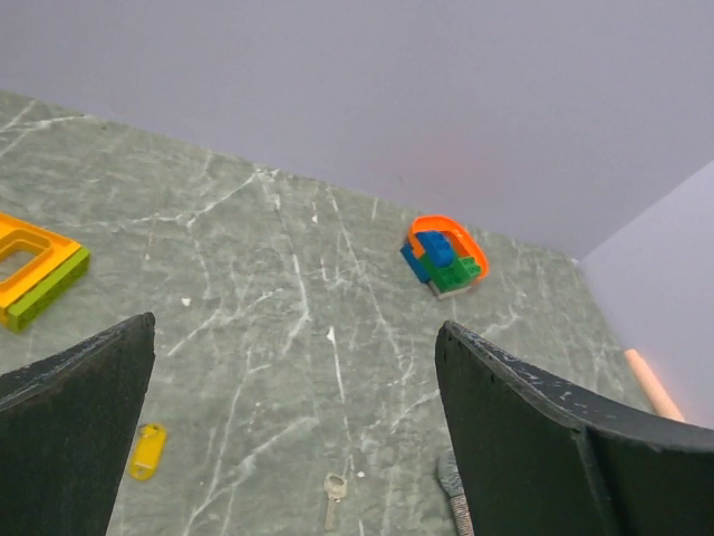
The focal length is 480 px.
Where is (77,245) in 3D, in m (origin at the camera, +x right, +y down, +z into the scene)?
(-0.274, -0.022, 0.447)

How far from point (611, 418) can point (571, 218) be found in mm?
954

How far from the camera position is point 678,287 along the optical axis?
890mm

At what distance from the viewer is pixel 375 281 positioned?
0.687 meters

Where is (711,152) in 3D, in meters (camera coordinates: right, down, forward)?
(0.597, -0.195, 0.867)

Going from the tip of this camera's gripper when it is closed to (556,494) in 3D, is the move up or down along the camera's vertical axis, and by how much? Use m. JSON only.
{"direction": "down", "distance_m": 0.017}

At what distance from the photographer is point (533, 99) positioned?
0.726 meters

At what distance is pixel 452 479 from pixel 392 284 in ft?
0.919

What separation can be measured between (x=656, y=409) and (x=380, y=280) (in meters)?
0.539

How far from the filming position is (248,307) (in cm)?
54.9

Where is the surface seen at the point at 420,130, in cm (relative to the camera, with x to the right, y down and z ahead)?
(9.2, -20.6, 73.2)

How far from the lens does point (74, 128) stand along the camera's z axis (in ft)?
1.897

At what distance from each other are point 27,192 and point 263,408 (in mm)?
347

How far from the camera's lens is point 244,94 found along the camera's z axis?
635 mm

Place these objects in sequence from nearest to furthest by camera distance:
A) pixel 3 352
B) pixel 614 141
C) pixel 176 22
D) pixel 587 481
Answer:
pixel 587 481 < pixel 3 352 < pixel 176 22 < pixel 614 141

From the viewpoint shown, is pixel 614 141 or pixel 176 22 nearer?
pixel 176 22

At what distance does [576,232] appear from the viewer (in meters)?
0.989

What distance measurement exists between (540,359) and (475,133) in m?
0.362

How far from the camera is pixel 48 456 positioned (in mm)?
85

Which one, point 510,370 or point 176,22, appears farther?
point 176,22

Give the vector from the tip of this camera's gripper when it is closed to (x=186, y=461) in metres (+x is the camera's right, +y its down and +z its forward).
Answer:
(-0.132, 0.154, 0.266)

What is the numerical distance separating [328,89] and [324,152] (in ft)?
0.336

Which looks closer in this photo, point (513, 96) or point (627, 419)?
point (627, 419)

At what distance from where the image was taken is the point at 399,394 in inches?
23.01

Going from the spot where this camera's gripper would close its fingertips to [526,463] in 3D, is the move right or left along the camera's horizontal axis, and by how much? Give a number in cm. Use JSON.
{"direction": "right", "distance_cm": 5.0}

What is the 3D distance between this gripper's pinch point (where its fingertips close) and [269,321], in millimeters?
415

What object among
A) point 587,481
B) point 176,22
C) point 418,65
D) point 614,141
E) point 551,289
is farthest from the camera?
point 551,289
